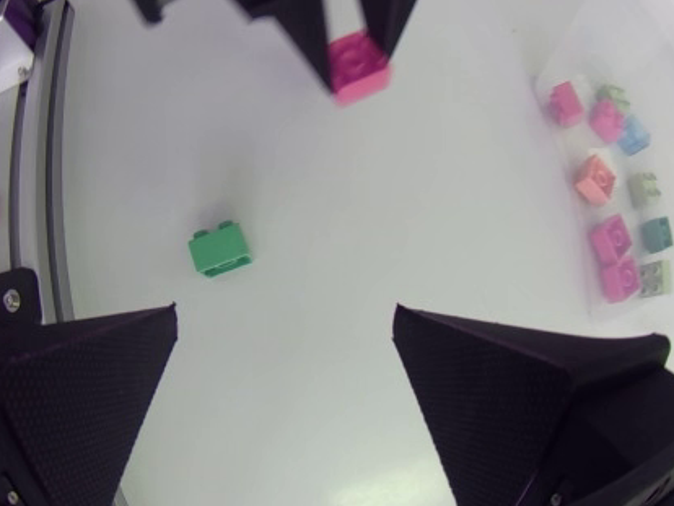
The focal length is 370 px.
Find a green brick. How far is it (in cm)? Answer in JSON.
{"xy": [218, 249], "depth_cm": 20.5}
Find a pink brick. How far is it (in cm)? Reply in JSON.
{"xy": [360, 69], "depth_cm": 18.3}
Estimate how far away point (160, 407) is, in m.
0.21
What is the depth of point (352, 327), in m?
0.23
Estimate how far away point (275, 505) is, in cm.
19.3
